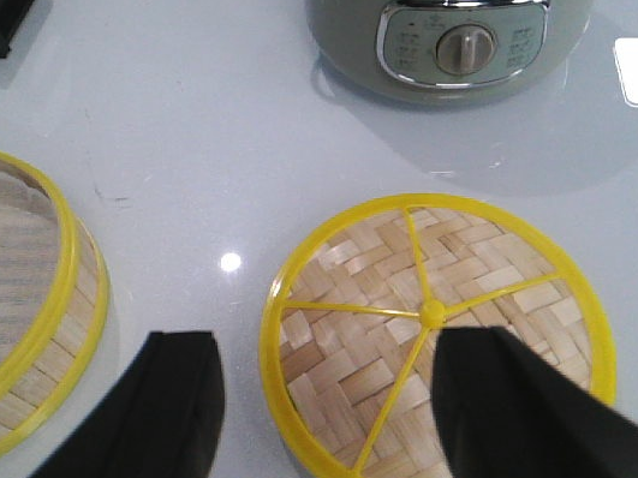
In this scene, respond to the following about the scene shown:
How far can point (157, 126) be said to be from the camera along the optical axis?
0.520 metres

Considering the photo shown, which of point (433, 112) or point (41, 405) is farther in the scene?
point (433, 112)

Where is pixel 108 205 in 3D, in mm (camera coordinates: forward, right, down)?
(477, -170, -27)

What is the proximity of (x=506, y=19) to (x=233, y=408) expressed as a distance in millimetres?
321

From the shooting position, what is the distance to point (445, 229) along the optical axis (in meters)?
0.417

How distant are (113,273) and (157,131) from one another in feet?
0.464

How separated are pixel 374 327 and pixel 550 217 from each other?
0.573 ft

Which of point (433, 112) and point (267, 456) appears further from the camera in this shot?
point (433, 112)

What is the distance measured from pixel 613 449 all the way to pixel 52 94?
57.7 centimetres

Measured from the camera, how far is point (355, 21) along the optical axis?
44.5 cm

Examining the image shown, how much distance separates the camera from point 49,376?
0.371 m

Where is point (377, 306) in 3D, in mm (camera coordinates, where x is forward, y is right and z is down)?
(380, 38, 43)

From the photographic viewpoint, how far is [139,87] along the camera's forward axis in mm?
548

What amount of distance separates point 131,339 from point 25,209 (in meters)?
0.128

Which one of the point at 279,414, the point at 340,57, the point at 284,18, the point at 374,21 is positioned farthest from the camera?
the point at 284,18

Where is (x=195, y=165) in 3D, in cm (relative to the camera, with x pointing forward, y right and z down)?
(49.5, -10.4, -6.2)

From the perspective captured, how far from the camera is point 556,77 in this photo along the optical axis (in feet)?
1.723

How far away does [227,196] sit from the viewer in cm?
47.7

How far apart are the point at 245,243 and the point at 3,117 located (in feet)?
0.891

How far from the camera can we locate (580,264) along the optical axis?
0.429 metres

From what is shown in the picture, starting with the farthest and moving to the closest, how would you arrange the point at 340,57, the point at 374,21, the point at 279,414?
1. the point at 340,57
2. the point at 374,21
3. the point at 279,414

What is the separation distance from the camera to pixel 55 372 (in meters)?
0.375
